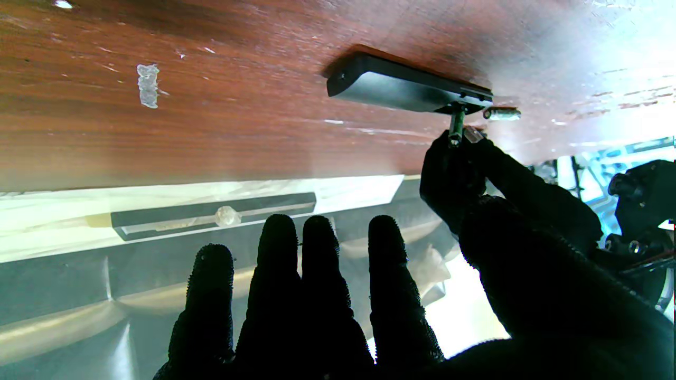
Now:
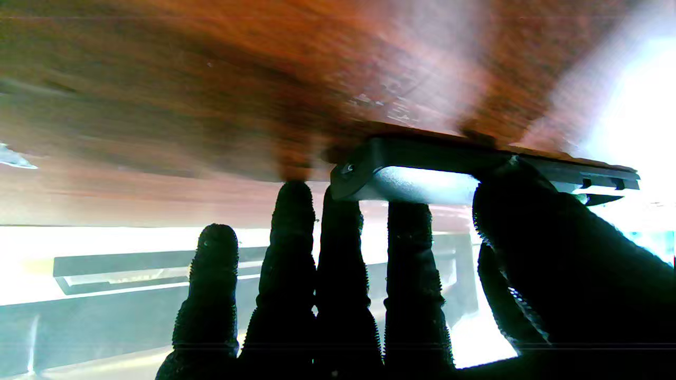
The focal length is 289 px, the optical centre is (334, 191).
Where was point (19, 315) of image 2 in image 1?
[93, 257]
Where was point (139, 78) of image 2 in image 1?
[241, 45]
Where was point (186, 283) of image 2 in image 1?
[215, 227]
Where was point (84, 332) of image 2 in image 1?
[143, 268]
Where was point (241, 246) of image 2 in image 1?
[255, 195]
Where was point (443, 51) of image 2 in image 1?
[354, 23]
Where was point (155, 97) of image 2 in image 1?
[243, 53]
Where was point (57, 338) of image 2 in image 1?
[124, 273]
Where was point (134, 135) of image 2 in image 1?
[222, 77]
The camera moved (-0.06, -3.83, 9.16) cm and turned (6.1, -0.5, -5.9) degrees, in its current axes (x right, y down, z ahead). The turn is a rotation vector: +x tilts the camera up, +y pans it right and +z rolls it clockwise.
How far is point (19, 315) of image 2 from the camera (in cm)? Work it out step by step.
In image 1: (93, 257)
Lens distortion: too large to triangulate
Estimated depth ~ 33.0 cm
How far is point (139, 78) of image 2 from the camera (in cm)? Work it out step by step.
In image 1: (241, 45)
Lens distortion: small
Without the rotation = (241, 45) rotated by (-6.1, 0.5, 5.9) degrees = (261, 74)
Disparity in x = 261 - 139 = 122 px
Pixels from centre = 261 - 334 = -73 px
Depth = (focal length * move right - pixels from centre * move ahead) / disparity = (289 * (-0.06) - (-73) * 9.16) / 122 = (-17.34 - (-668.68)) / 122 = 651.34 / 122 = 5.3 cm
